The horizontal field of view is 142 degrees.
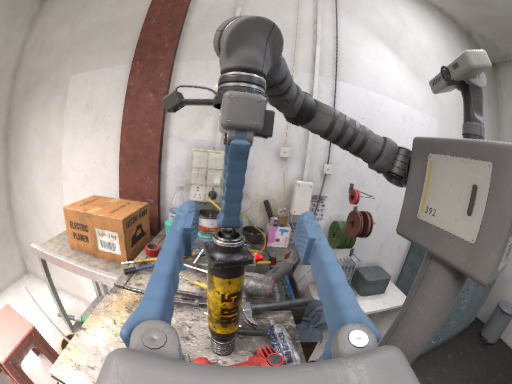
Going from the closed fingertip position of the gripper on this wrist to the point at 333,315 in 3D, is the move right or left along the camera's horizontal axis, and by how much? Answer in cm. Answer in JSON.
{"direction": "right", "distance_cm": 4.6}

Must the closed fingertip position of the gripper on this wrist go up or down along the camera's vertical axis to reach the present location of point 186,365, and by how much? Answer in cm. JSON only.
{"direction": "down", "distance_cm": 2.0}

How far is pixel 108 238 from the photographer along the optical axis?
2.019 feet

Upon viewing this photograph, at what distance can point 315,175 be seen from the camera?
3.101 ft

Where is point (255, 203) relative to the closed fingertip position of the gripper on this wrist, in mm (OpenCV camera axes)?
(4, 26, 782)

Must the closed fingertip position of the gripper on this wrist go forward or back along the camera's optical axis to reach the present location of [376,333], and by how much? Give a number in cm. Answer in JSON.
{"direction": "back", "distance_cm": 11.1}

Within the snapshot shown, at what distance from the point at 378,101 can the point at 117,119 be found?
1346mm

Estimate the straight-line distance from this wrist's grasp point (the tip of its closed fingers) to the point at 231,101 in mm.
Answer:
129

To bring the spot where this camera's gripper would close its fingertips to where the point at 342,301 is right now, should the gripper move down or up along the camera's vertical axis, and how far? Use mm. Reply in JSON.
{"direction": "down", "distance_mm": 26}

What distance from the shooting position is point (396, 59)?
83.0 centimetres

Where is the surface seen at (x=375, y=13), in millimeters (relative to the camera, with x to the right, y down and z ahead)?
(722, -1078, 760)

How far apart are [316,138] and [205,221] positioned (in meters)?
0.61

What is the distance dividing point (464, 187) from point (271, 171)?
2.484 feet

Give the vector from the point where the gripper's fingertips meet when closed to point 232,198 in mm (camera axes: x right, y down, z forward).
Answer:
(-22, -20, 77)

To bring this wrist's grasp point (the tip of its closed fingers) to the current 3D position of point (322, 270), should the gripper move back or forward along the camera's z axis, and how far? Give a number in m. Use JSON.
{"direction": "back", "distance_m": 0.059}

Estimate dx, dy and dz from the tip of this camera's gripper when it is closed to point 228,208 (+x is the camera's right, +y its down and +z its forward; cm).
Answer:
(-2.8, -0.7, 8.3)

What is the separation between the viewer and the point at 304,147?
0.92 m

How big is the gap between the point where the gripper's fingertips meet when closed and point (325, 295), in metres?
0.09

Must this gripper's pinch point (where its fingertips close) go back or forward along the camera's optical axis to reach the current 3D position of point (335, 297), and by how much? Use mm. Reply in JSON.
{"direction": "back", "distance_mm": 85}

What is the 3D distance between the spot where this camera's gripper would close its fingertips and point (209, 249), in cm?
13.7
